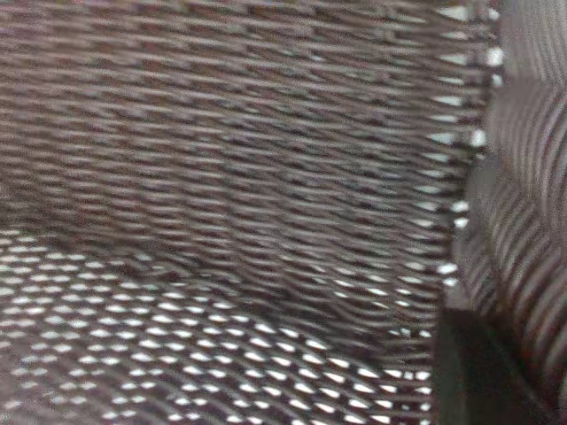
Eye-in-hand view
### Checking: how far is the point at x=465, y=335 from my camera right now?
4.3 inches.

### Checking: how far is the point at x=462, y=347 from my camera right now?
4.1 inches.

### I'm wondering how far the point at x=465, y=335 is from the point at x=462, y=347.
0.2 inches.

